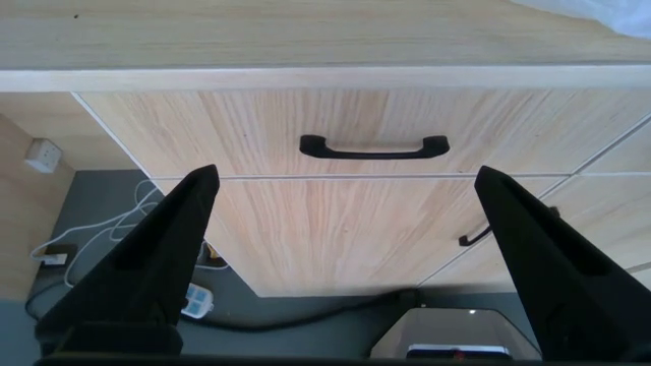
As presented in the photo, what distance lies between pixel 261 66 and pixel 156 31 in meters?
0.079

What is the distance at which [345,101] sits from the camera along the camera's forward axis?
0.795 feet

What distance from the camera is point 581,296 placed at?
7.5 centimetres

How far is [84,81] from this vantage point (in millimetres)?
220

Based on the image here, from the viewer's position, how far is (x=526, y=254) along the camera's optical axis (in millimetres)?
97

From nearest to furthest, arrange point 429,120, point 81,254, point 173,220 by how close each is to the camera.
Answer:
point 173,220, point 429,120, point 81,254

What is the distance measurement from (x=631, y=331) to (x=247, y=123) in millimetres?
241

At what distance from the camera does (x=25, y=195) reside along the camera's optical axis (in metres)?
0.911

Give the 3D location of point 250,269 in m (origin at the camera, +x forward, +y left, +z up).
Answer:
(0.651, 0.145, -0.159)

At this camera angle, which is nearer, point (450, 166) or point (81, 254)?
point (450, 166)

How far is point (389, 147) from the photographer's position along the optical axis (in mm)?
296

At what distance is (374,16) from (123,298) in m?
0.234

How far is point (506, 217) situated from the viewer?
108 mm

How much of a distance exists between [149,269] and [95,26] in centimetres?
22.5

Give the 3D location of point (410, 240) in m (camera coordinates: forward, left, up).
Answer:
(0.526, -0.130, -0.083)

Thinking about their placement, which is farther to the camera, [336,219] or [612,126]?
[336,219]

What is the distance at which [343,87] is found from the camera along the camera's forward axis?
0.758ft

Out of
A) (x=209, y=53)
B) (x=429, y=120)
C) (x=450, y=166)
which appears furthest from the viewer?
(x=450, y=166)

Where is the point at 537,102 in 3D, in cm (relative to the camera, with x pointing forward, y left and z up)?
(25.2, -15.6, 6.3)

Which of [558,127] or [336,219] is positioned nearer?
[558,127]

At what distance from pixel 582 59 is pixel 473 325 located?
2.164 feet

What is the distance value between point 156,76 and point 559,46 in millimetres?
270

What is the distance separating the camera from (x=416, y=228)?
1.572 ft
